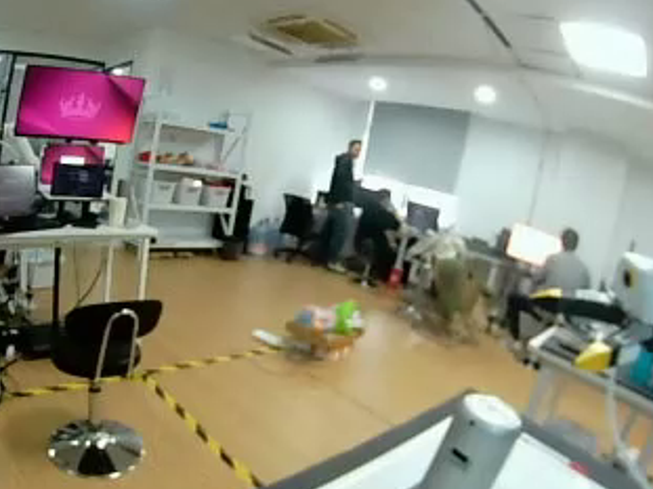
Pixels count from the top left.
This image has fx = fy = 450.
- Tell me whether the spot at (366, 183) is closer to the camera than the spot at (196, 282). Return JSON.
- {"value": false}
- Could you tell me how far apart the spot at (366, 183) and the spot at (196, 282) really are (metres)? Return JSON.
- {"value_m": 2.98}
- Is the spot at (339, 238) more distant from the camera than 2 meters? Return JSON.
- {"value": true}
